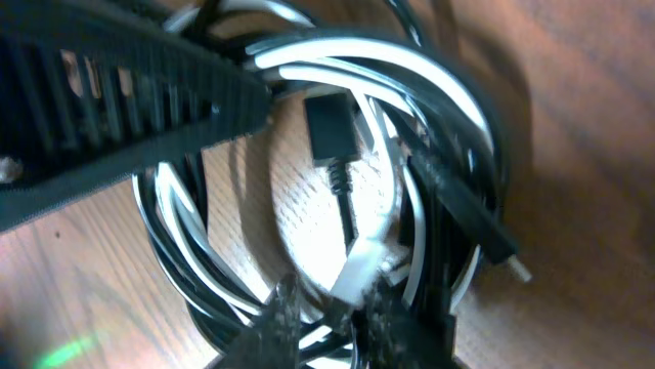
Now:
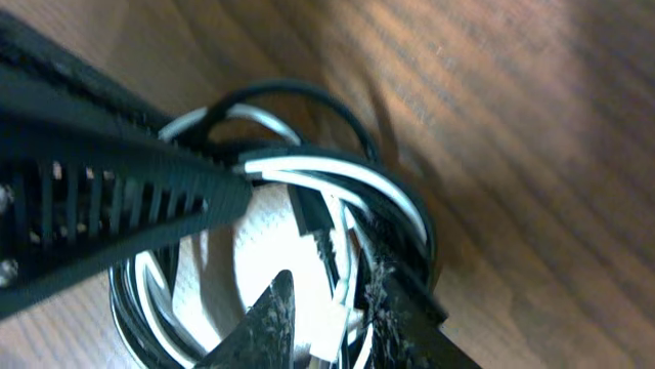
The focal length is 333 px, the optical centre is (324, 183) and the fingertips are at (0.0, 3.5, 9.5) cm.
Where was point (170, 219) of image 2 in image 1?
[176, 126]
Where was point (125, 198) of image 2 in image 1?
[123, 99]
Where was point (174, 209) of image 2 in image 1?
[178, 113]
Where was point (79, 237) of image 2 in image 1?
[81, 142]
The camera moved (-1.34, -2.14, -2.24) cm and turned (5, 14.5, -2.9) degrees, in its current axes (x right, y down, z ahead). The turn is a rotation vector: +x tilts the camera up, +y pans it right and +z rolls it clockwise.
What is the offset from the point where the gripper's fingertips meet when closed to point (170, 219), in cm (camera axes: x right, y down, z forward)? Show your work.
In image 1: (176, 126)
Lens distortion: small
Corrected for the turn = (176, 126) rotated by (-5, -14.5, 2.9) degrees = (66, 138)
Disparity in x = 66 − 170 = -104 px
Pixels from centre = 66 − 324 = -258 px
Depth = (focal length × move right − pixels from centre × move ahead) / disparity = (333 × (-1.34) − (-258) × (-2.24)) / (-104) = (-446.22 − 577.92) / (-104) = -1024.14 / (-104) = 9.8 cm
Right of the camera = (x − centre x) × depth / focal length = (170 − 324) × 9.8 / 333 = -4.5 cm
Down from the camera = (y − centre y) × depth / focal length = (219 − 183) × 9.8 / 333 = 1.1 cm
From the fingertips = (right, down, depth) − fingertips = (-4.5, 1.1, 9.8) − (0.0, 3.5, 9.5) = (-4.5, -2.4, 0.3) cm
If I closed now, would that point be between the fingertips? no
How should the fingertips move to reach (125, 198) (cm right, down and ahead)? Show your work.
In image 1: (123, 99)
Lens distortion: small
Corrected for the turn = (123, 99) rotated by (-5, -14.5, 2.9) degrees = (-4, 100)
Disparity in x = -4 − 125 = -129 px
Pixels from centre = -4 − 324 = -328 px
Depth = (focal length × move right − pixels from centre × move ahead) / disparity = (333 × (-1.34) − (-328) × (-2.24)) / (-129) = (-446.22 − 734.72) / (-129) = -1180.94 / (-129) = 9.2 cm
Right of the camera = (x − centre x) × depth / focal length = (125 − 324) × 9.2 / 333 = -5.5 cm
Down from the camera = (y − centre y) × depth / focal length = (198 − 183) × 9.2 / 333 = 0.4 cm
From the fingertips = (right, down, depth) − fingertips = (-5.5, 0.4, 9.2) − (0.0, 3.5, 9.5) = (-5.5, -3.1, -0.3) cm
If I closed now, would that point be between the fingertips? no
